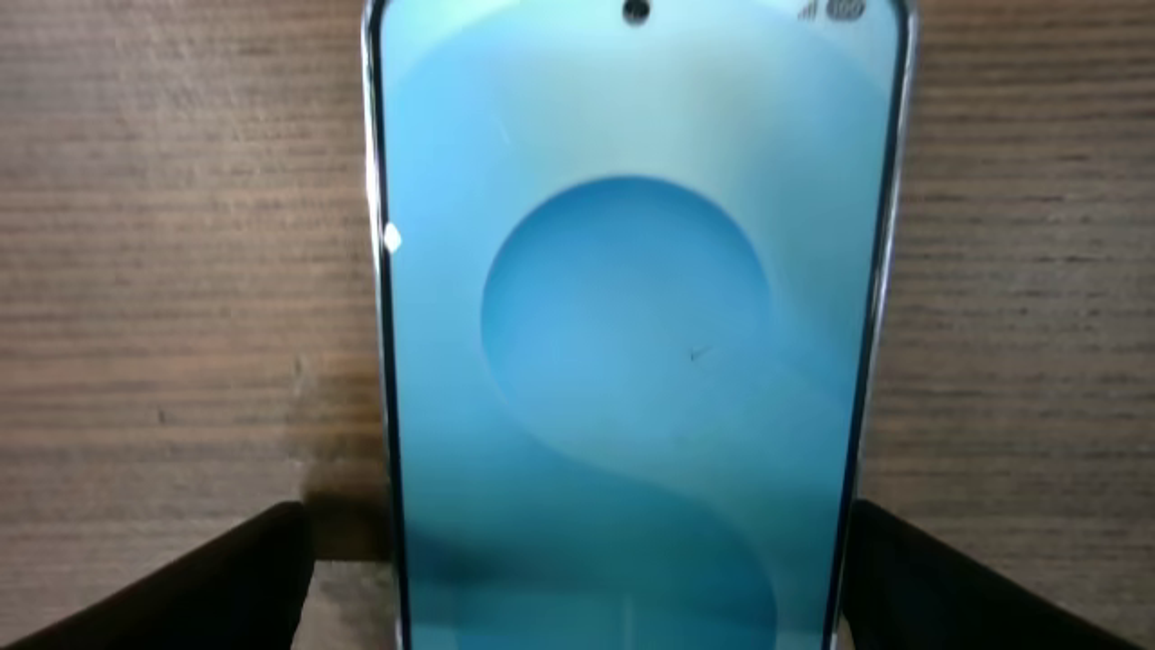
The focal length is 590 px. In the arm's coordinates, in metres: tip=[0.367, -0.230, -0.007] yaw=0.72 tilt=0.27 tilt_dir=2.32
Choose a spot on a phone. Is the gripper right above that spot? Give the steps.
Phone: at (636, 147)
Where the gripper would land: (572, 534)
Offset right in the image ≈ 0.008 m
Offset up in the image ≈ 0.059 m
Image right, in the arm's axes = (cos(yaw), sin(yaw)) = (cos(0.72), sin(0.72)) = (0.752, 0.659)
Image up, in the arm's axes = (-sin(yaw), cos(yaw)) = (-0.659, 0.752)
Move = offset right × image right + offset up × image up = 0.008 × (0.752, 0.659) + 0.059 × (-0.659, 0.752) = (-0.033, 0.050) m
Target = tip + move = (0.367, -0.230) + (-0.033, 0.050) = (0.334, -0.180) m
Length of the move = √((-0.033)² + 0.050²) = 0.060 m
Lined up (within 0.02 m)? 0.060 ≥ 0.02, so no
